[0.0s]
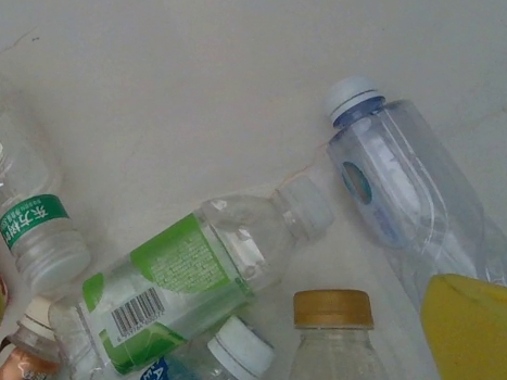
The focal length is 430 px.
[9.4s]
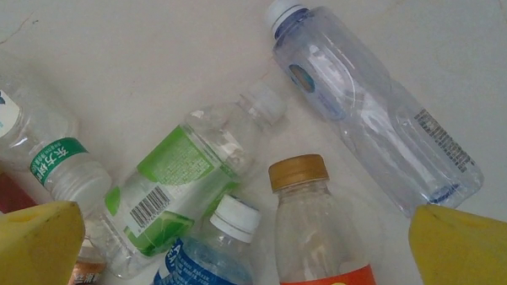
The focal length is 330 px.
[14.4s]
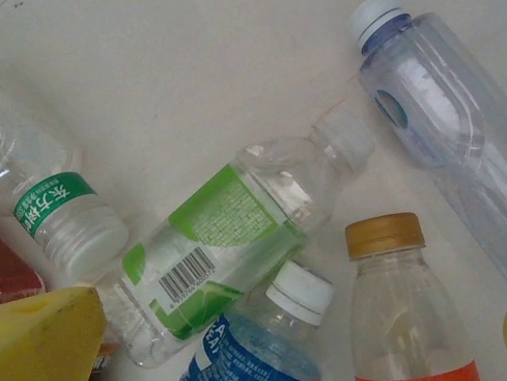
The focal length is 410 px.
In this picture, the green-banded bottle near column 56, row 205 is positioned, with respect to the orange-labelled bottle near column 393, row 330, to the left.
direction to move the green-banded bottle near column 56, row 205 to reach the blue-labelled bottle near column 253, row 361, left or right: right
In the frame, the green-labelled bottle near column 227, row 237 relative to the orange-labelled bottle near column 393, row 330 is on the left.
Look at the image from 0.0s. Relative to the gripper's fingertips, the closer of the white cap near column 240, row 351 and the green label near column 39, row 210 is the white cap.
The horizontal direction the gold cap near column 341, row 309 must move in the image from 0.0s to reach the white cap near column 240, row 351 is left.
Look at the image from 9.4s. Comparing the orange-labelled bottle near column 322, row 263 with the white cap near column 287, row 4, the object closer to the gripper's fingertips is the orange-labelled bottle.
